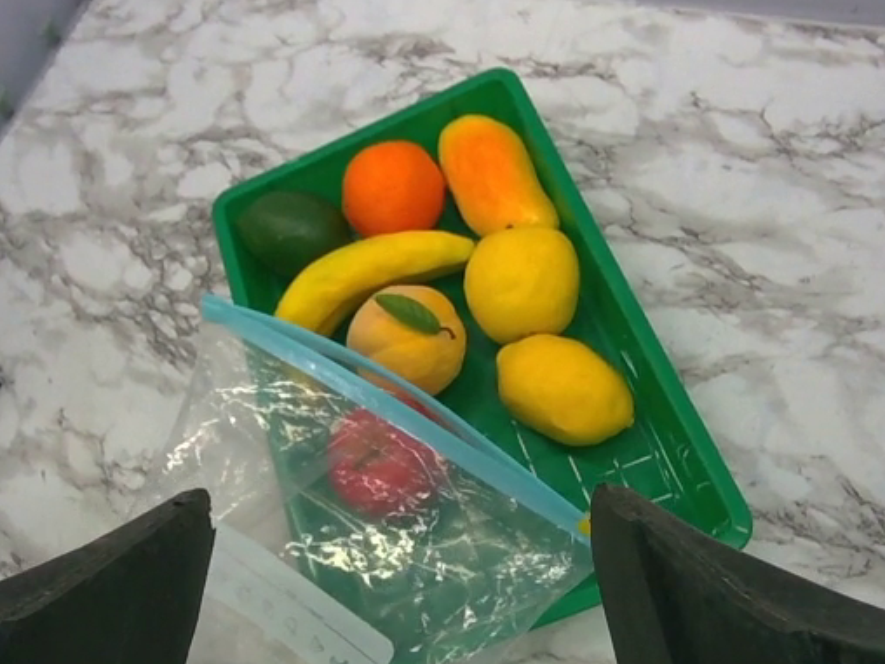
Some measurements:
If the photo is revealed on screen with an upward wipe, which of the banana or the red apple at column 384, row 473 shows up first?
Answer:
The red apple
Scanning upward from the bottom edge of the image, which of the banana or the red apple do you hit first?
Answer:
The red apple
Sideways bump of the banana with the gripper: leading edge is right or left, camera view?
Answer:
Left
